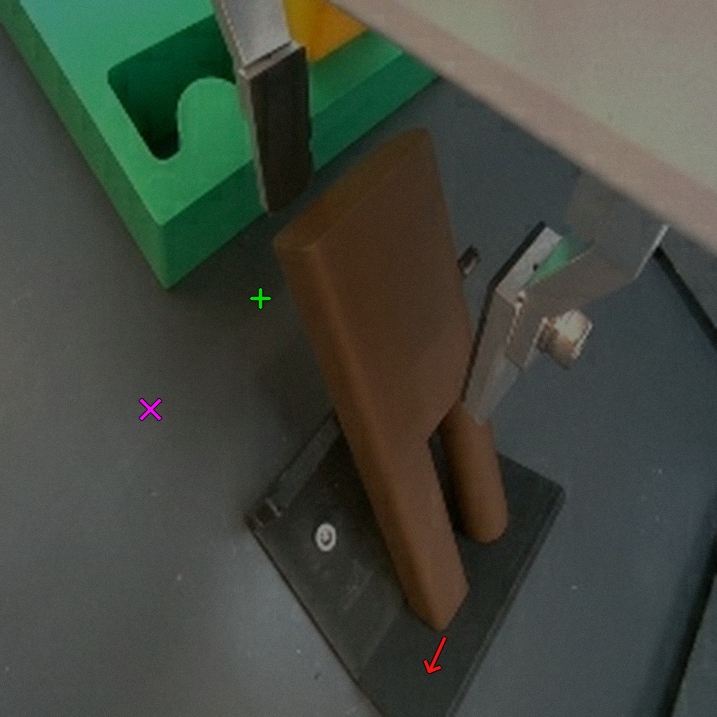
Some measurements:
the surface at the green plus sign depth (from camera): 24cm.
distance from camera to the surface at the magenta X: 21cm.
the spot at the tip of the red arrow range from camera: 20cm.
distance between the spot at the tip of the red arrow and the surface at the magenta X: 15cm.
